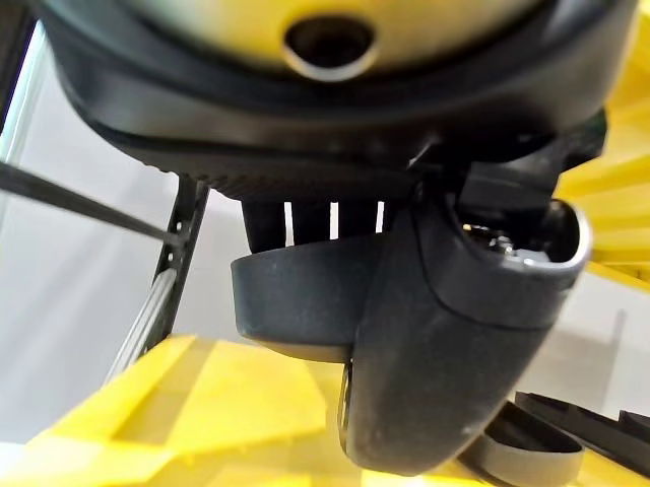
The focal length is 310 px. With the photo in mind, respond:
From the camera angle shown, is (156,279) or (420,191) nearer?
(420,191)

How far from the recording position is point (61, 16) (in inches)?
1.54

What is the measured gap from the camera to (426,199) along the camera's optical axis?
6.3 cm

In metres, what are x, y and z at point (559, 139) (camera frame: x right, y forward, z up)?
(0.040, 0.057, 0.022)

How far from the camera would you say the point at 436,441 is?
77mm

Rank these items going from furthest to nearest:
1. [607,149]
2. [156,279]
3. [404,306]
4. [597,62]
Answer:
[156,279] > [607,149] > [404,306] > [597,62]

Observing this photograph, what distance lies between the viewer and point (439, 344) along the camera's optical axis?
6.5 cm

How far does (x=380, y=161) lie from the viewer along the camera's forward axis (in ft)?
0.20

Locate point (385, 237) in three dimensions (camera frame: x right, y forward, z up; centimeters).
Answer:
(1.2, 7.7, 0.5)

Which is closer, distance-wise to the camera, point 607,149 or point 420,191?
point 420,191

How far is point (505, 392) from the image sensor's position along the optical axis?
0.07 m

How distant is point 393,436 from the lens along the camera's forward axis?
7.9 cm

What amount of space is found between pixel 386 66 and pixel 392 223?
0.109ft

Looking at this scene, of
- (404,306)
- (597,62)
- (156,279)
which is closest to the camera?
(597,62)

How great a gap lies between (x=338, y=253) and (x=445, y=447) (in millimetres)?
56

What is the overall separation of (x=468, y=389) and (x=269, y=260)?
0.06 metres

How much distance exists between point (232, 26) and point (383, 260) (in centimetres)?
5.1

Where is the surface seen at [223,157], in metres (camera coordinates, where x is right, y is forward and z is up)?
(-0.022, 0.058, 0.019)

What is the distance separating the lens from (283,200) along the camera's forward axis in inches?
3.32

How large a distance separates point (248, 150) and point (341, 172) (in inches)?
0.72

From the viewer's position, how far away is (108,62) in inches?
1.71

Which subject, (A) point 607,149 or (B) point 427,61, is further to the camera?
(A) point 607,149
